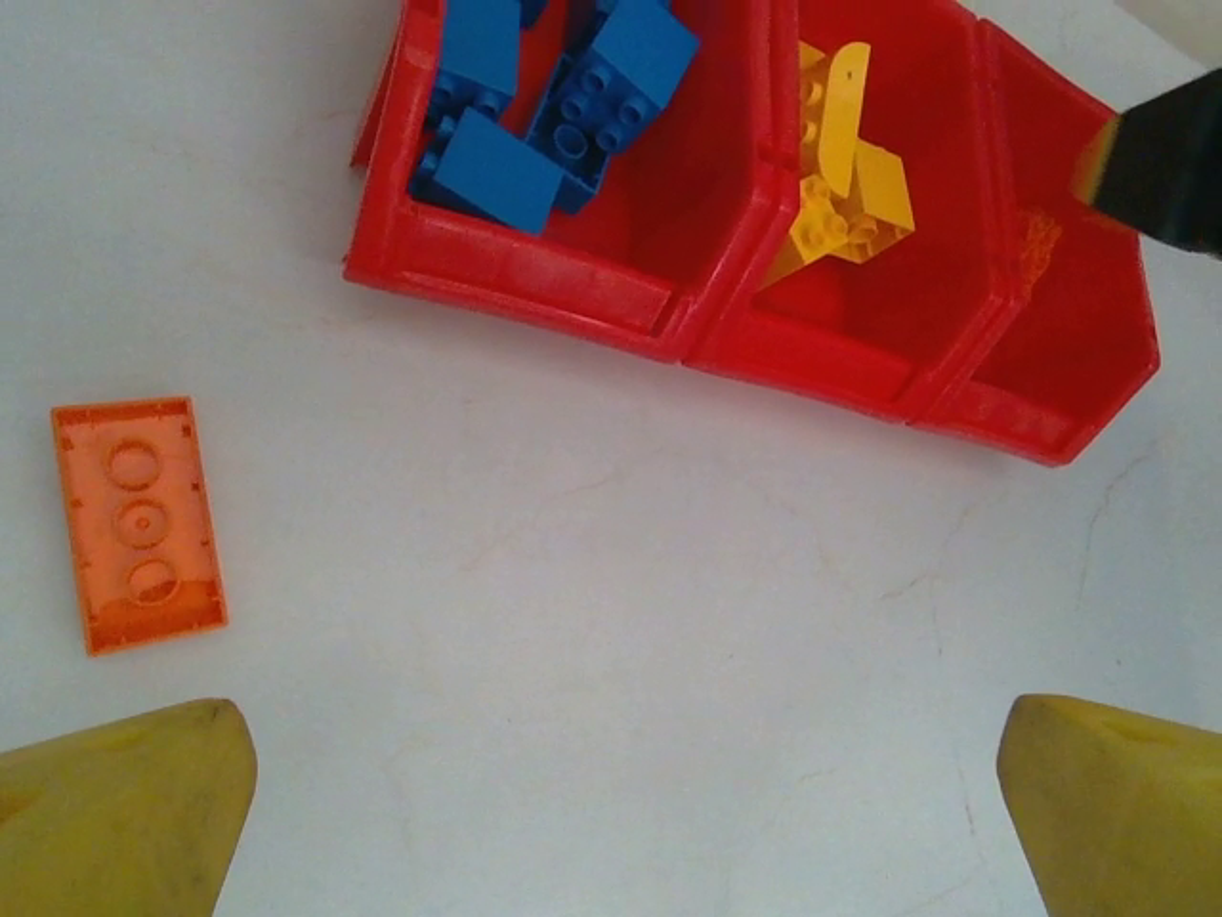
The way the blue brick located at (482, 172) must go, vertically in the frame, to land at the orange lego located at (146, 564) is down.
In this photo, the way the blue brick located at (482, 172) must go, left or right, to reach the orange lego located at (146, 564) is left.
